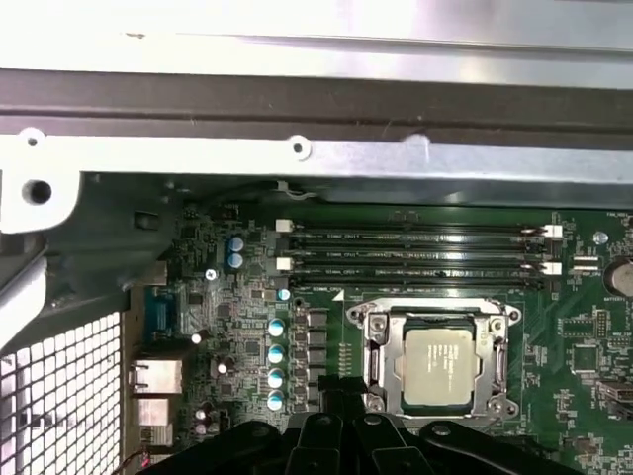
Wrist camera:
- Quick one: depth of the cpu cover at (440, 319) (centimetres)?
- 22.3 cm
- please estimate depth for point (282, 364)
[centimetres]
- 22.3 cm
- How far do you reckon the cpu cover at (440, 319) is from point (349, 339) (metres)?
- 0.053 m
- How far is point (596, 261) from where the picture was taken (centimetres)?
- 23.1 cm
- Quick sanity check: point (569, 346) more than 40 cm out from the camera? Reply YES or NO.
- NO
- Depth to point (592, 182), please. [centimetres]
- 7.8 cm
